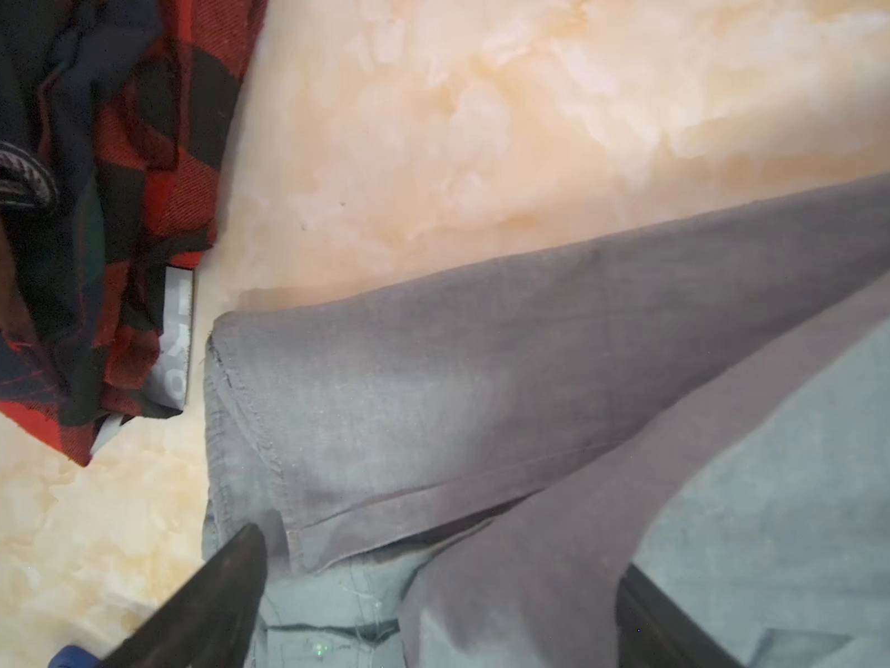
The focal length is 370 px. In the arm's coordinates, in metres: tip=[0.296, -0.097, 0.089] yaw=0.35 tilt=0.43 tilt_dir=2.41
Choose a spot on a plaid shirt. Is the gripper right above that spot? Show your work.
Plaid shirt: pixel (123, 109)
Going straight down, the gripper lands at: (446, 441)
Gap right in the picture ≈ -0.130 m
Gap up in the picture ≈ 0.131 m
Picture right, in the arm's axes = (cos(yaw), sin(yaw)) = (cos(0.35), sin(0.35)) = (0.939, 0.343)
Picture up, in the arm's axes = (-sin(yaw), cos(yaw)) = (-0.343, 0.939)
Move = gap right × picture right + gap up × picture up = -0.130 × (0.939, 0.343) + 0.131 × (-0.343, 0.939) = (-0.167, 0.078) m
Target = tip + move = (0.296, -0.097) + (-0.167, 0.078) = (0.129, -0.019) m
Distance to move = √((-0.167)² + 0.078²) = 0.184 m
Lined up (within 0.02 m)? 0.184 ≥ 0.02, so no
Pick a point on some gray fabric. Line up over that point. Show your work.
Gray fabric: pixel (571, 548)
Going straight down, the gripper lands at: (446, 441)
Gap right in the picture ≈ 0.040 m
Gap up in the picture ≈ -0.003 m
Picture right, in the arm's axes = (cos(yaw), sin(yaw)) = (cos(0.35), sin(0.35)) = (0.939, 0.343)
Picture up, in the arm's axes = (-sin(yaw), cos(yaw)) = (-0.343, 0.939)
Move = gap right × picture right + gap up × picture up = 0.040 × (0.939, 0.343) + (-0.003) × (-0.343, 0.939) = (0.039, 0.011) m
Target = tip + move = (0.296, -0.097) + (0.039, 0.011) = (0.335, -0.086) m
Distance to move = √(0.039² + 0.011²) = 0.041 m
Lined up already (within 0.02 m)? 0.041 ≥ 0.02, so no
